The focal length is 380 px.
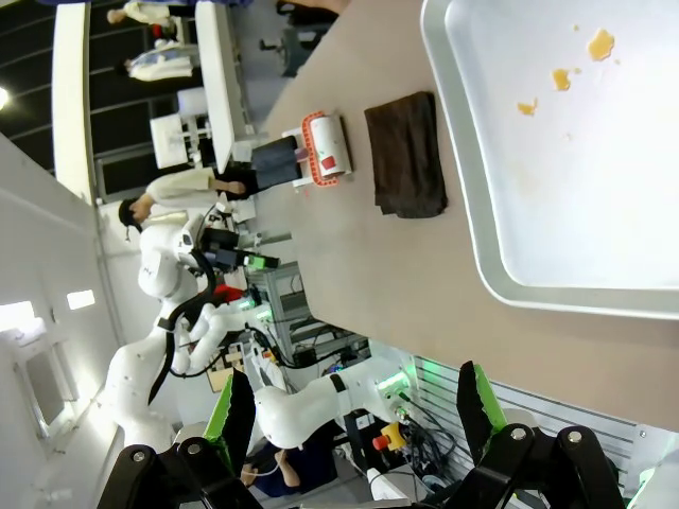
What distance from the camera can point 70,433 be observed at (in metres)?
2.367

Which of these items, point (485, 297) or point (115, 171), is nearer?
point (485, 297)

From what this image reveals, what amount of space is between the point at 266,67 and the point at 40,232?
278.6 cm

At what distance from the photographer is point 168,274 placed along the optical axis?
0.830 meters

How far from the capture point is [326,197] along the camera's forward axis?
0.832 meters

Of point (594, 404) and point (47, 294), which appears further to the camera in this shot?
point (47, 294)

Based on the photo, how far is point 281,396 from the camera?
2.851ft

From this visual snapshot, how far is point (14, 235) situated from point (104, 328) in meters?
2.367

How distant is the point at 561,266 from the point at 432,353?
299 millimetres

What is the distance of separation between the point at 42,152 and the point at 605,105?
21.557 feet

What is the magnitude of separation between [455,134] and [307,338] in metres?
2.242

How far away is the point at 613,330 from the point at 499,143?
21.8 cm

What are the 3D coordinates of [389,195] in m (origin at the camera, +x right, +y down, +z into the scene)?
(0.074, -0.098, 0.566)

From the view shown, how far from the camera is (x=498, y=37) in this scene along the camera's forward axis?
32.1 centimetres

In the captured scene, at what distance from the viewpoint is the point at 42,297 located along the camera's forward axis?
8.829 ft

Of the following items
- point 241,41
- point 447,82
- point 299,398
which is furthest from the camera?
point 241,41

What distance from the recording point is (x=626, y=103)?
0.227m

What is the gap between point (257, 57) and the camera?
373.9cm

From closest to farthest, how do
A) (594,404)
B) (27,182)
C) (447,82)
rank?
(594,404) < (447,82) < (27,182)

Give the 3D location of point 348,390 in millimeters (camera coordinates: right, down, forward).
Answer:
(22, 314, 916)

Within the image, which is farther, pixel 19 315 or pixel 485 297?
pixel 19 315

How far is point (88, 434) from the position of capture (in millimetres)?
2725

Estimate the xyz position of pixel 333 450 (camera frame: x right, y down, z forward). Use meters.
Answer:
(-0.052, 1.664, 3.169)
